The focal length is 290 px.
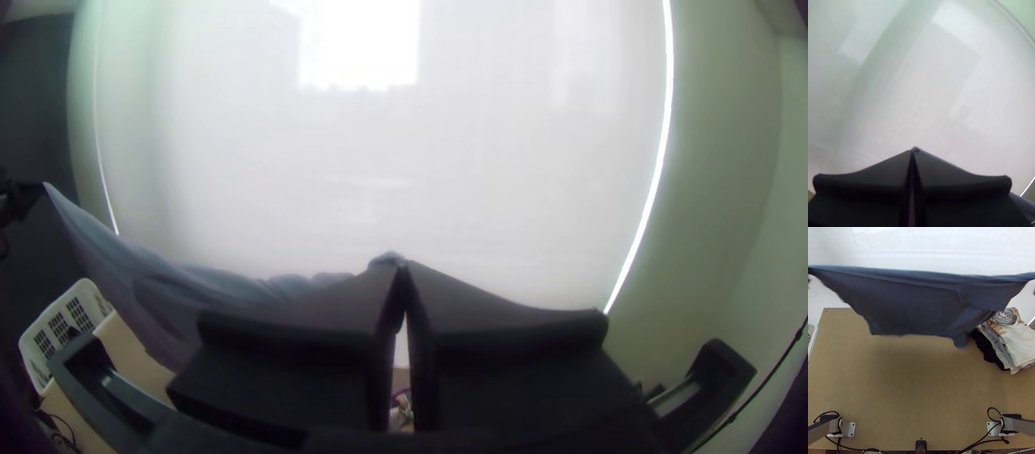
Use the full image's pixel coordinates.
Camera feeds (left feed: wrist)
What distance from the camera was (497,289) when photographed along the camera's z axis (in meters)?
0.65

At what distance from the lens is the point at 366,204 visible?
605 millimetres

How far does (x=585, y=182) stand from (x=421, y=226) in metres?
0.38

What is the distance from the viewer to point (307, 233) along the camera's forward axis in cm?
63.9

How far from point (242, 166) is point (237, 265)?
11.66 inches

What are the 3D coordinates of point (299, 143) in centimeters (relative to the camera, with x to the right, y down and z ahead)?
(-22.2, -10.4, 57.4)

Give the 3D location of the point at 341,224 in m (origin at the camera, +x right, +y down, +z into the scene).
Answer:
(-0.140, 0.071, 0.624)

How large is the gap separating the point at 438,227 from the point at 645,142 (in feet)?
1.79

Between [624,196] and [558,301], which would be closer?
[624,196]

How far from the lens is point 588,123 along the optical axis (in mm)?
508

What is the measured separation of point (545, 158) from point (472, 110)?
0.18 meters

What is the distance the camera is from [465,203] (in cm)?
58.5

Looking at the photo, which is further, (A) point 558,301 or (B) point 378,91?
(A) point 558,301

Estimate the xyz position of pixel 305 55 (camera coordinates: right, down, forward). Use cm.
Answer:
(-20.2, -28.0, 51.5)

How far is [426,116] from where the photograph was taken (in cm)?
53.7

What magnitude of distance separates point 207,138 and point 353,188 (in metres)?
0.40

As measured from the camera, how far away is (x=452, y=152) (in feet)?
1.82

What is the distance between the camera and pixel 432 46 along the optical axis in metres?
0.49

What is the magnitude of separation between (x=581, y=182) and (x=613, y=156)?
0.10 metres

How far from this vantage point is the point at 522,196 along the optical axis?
1.871 ft

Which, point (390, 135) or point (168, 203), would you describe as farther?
point (168, 203)
